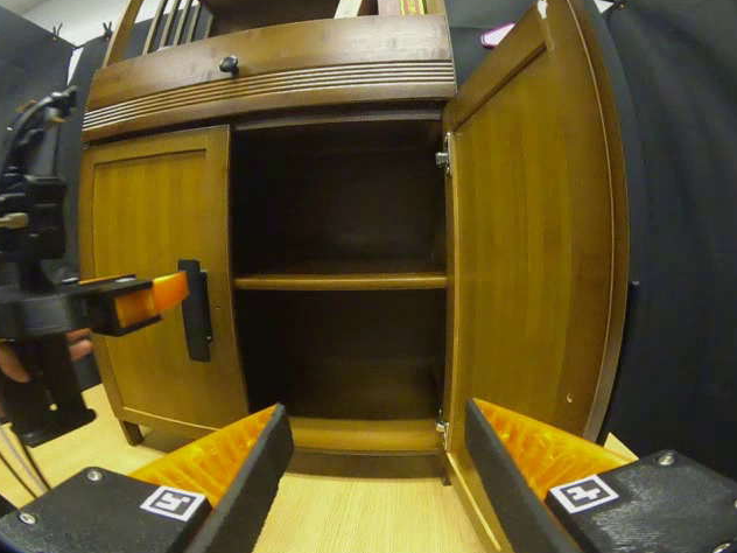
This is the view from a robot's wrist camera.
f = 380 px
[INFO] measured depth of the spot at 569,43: 135 mm
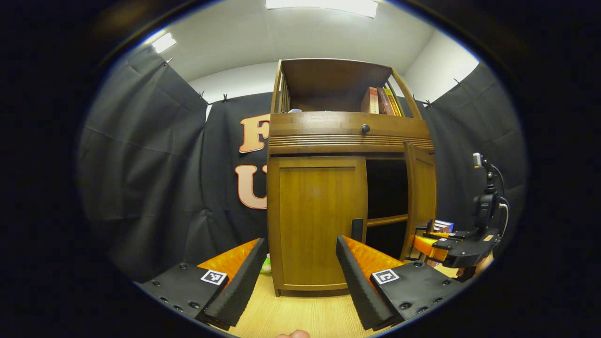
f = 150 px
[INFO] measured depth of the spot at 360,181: 406 mm
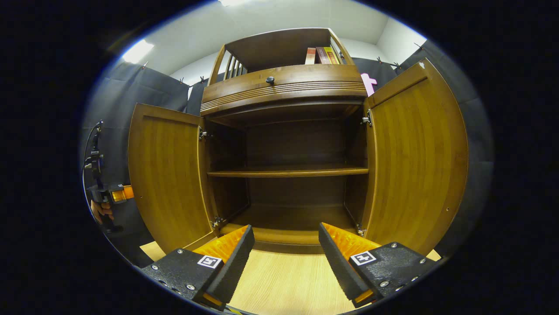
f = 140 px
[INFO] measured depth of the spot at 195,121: 435 mm
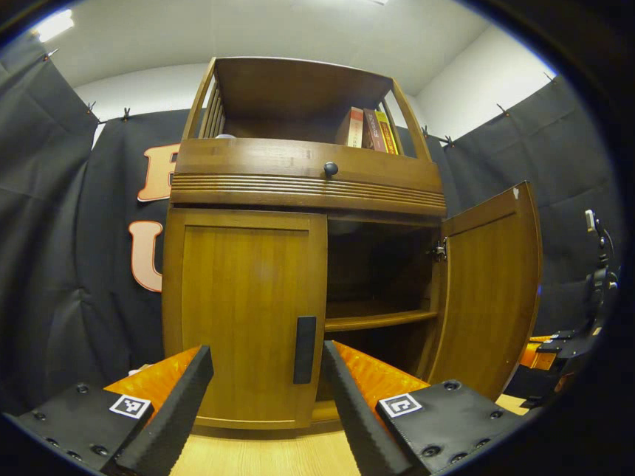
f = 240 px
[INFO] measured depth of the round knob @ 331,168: 416 mm
